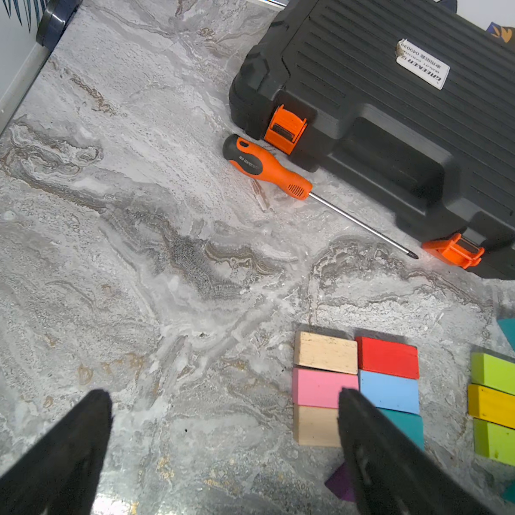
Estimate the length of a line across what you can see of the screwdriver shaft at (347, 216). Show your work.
Actual span ≈ 14.7 cm
Opposite edges: (308, 193), (418, 258)
Span in the image = √((418 - 308)² + (258 - 193)²) = 128 px
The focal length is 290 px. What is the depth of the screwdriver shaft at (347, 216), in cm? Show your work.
Distance from the camera = focal length × actual span / span in the image = 290 × 14.7 / 128 = 33.3 cm
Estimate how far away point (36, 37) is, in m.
0.39
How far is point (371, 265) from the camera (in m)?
0.33
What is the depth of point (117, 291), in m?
0.28
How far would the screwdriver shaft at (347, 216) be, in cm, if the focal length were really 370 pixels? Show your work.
Distance from the camera = focal length × actual span / span in the image = 370 × 14.7 / 128 = 42.5 cm
